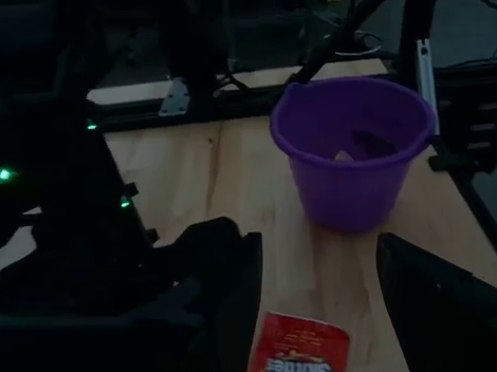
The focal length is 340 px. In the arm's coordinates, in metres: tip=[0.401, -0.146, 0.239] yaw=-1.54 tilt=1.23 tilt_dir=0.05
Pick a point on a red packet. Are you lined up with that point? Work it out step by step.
Red packet: pixel (299, 350)
Spot straight below the gripper: below the picture
Gap right in the picture ≈ -0.017 m
Gap up in the picture ≈ 0.072 m
Picture right, in the arm's axes = (cos(yaw), sin(yaw)) = (cos(-1.54), sin(-1.54)) = (0.031, -1.000)
Picture up, in the arm's axes = (-sin(yaw), cos(yaw)) = (1.000, 0.031)
Move = gap right × picture right + gap up × picture up = -0.017 × (0.031, -1.000) + 0.072 × (1.000, 0.031) = (0.071, 0.019) m
Goal = tip + move = (0.401, -0.146) + (0.071, 0.019) = (0.472, -0.127) m
Length of the move = √(0.071² + 0.019²) = 0.073 m
Lined up (within 0.02 m)? 0.073 ≥ 0.02, so no
